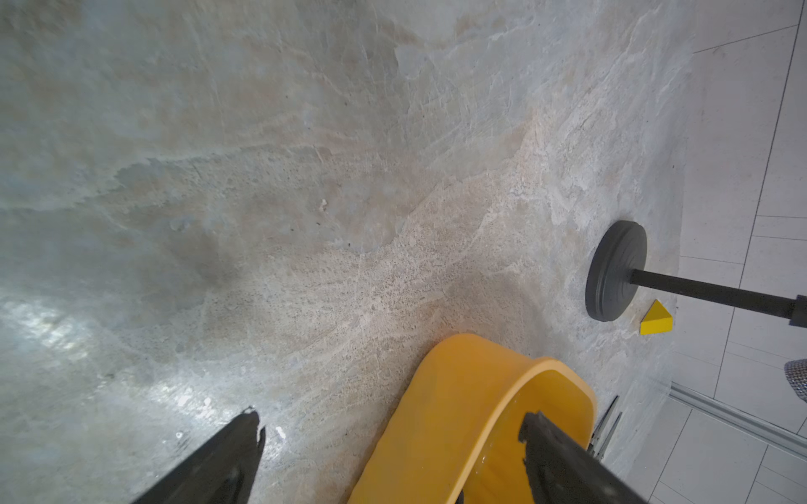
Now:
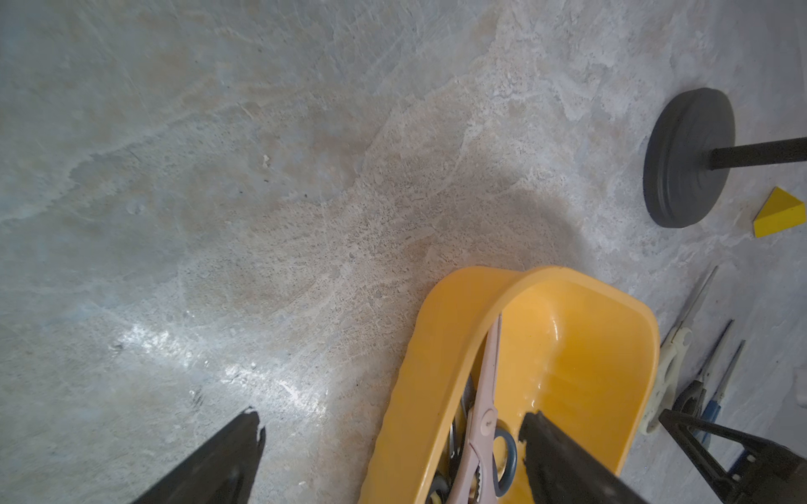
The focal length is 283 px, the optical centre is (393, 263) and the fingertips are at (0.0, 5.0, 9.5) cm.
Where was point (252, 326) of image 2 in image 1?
[264, 366]
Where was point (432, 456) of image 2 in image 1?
out of view
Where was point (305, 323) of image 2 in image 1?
[315, 368]
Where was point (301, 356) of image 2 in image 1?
[302, 402]
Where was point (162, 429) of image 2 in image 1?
[131, 477]
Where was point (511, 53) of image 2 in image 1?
[527, 162]
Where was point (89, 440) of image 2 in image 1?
[32, 489]
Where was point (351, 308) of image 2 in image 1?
[360, 357]
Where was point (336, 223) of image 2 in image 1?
[368, 275]
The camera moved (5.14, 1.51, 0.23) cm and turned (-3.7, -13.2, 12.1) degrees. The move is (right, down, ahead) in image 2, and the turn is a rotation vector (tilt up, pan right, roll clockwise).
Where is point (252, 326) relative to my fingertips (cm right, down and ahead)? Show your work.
Same point in image 1: (264, 366)
Lens distortion: small
Corrected for the turn = (264, 366) rotated by (3.7, 13.2, -12.1) degrees = (358, 356)
Disparity in x = 358 − 252 = 106 px
Pixels from centre = 358 − 393 = -35 px
Depth = (focal length × move right − pixels from centre × move ahead) ÷ disparity = (283 × 5.14 − (-35) × 0.23) ÷ 106 = (1454.62 − (-8.05)) ÷ 106 = 1462.67 ÷ 106 = 13.8 cm
Right of the camera ≈ -6.9 cm
Down from the camera ≈ 2.9 cm
From the fingertips = (right, down, depth) − fingertips = (-6.9, 2.9, 13.8) − (0.0, 5.0, 9.5) = (-6.9, -2.1, 4.3) cm
Would the fingertips close on that exact spot? no
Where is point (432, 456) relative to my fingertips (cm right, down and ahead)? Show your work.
Same point in image 1: out of view, so can't triangulate
Depth ≈ 12.3 cm
Right of the camera ≈ 1.7 cm
Down from the camera ≈ 7.9 cm
From the fingertips = (right, down, depth) − fingertips = (1.7, 7.9, 12.3) − (0.0, 5.0, 9.5) = (1.7, 2.9, 2.8) cm
Would the fingertips close on that exact spot? no
